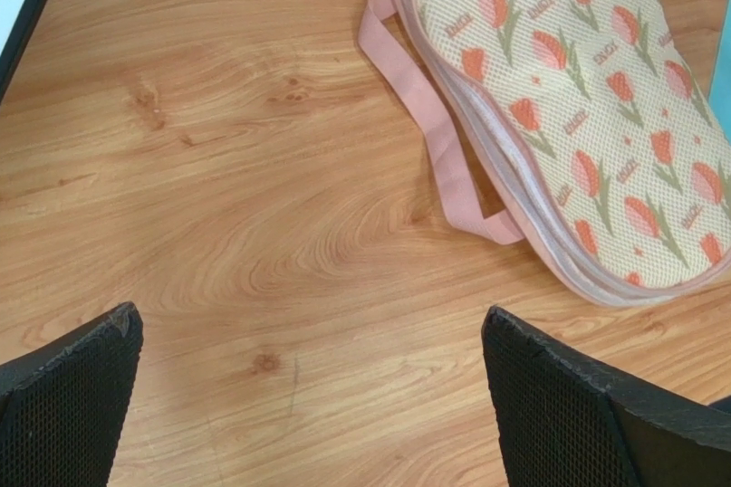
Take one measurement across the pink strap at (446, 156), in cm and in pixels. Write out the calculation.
Actual size ≈ 16.9 cm
Endpoints: (366, 8), (492, 240)
Apparent size = √((492 - 366)² + (240 - 8)²) = 264 px
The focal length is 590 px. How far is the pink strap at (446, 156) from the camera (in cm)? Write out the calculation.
Depth = focal length × actual size / apparent size = 590 × 16.9 / 264 = 37.8 cm
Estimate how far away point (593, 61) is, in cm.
37.6
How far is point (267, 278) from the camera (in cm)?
35.1
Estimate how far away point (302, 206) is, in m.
0.36
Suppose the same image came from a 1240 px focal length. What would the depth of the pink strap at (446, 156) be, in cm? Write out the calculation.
Depth = focal length × actual size / apparent size = 1240 × 16.9 / 264 = 79.4 cm
